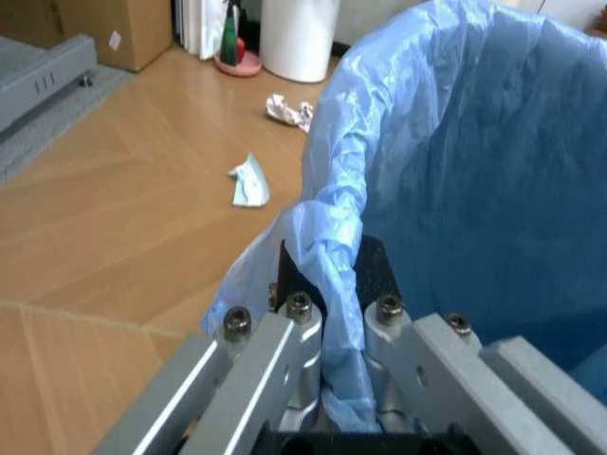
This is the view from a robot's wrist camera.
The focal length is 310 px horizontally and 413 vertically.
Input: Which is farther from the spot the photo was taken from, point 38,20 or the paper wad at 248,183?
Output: Point 38,20.
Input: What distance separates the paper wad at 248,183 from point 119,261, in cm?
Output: 31.7 centimeters.
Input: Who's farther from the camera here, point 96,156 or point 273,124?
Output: Point 273,124.
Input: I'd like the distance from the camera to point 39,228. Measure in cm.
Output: 57.8 centimeters.
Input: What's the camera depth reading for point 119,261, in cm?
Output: 56.8 centimeters.
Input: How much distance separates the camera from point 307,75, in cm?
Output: 135.5 centimeters.
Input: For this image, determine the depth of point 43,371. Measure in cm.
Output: 42.4 centimeters.
